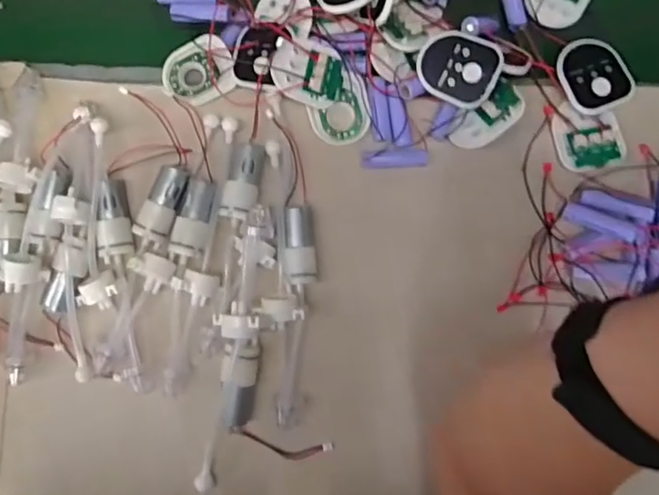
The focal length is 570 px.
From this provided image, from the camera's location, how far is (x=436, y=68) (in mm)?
425

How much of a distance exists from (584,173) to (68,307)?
15.95 inches

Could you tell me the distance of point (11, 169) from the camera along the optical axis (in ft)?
1.294

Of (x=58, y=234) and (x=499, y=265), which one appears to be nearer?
(x=58, y=234)

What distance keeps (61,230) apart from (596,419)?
36.2 centimetres

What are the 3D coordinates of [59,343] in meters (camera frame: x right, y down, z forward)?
(-0.209, 0.074, 0.427)

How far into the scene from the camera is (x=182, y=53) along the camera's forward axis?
0.427 metres

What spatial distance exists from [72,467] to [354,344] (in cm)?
23.3

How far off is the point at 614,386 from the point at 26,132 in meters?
0.418

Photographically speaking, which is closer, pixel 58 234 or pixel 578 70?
pixel 58 234

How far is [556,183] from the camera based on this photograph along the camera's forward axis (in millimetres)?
462

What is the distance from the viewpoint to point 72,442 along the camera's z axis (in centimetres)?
43.0

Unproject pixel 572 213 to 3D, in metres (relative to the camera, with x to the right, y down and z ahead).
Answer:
(0.186, -0.028, 0.458)

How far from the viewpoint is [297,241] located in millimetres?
429

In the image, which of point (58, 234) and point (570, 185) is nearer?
point (58, 234)

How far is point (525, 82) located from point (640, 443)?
29.7cm

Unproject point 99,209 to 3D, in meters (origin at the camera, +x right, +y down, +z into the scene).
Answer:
(-0.174, -0.028, 0.412)

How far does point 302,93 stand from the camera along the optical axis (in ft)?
1.390

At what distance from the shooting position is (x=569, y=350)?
11.49 inches

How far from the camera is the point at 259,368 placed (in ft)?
1.443

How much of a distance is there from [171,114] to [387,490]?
325mm
